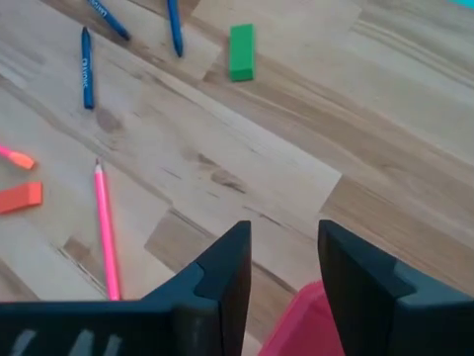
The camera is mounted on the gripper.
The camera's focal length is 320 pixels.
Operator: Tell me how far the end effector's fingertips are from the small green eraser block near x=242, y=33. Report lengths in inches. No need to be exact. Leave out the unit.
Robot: 9
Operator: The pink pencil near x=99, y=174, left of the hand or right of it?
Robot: left
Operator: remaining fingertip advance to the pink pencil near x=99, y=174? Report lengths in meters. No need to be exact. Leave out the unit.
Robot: 0.16
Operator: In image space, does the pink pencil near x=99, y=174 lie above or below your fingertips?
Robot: above
